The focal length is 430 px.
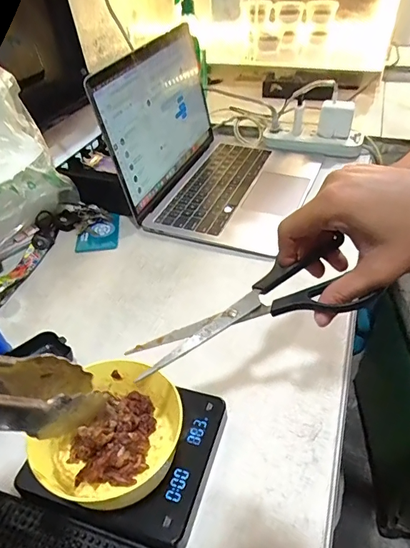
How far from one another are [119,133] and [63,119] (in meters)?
0.279

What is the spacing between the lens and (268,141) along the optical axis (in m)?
0.809

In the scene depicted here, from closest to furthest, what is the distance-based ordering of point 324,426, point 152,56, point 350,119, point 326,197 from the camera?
point 326,197, point 324,426, point 152,56, point 350,119

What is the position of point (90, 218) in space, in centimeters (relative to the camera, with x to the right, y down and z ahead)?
(-17.6, -8.5, 65.2)

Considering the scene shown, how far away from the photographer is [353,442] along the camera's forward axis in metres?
1.120

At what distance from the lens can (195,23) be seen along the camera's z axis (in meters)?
0.896

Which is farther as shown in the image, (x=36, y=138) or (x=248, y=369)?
(x=36, y=138)

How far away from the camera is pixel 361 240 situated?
0.292 meters

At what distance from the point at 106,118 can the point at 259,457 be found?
0.443 meters

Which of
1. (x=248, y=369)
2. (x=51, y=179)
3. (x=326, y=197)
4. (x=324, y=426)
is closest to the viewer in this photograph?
(x=326, y=197)

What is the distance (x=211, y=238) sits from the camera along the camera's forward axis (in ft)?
1.988

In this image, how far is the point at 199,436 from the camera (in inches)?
14.22

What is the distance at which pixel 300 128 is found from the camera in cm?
79.3

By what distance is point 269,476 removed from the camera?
1.144 feet

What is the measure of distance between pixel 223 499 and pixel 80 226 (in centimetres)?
44.5

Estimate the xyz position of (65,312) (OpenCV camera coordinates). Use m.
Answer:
(-0.171, 0.047, 0.516)

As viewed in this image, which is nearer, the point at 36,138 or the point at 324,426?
the point at 324,426

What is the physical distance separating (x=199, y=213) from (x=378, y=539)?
0.857m

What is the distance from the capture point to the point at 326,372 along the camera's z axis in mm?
427

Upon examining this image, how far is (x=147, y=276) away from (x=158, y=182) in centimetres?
18.8

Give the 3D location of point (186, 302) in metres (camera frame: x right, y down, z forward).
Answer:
(-0.023, 0.035, 0.516)

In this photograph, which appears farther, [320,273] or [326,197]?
[320,273]

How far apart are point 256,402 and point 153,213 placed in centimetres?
35.0
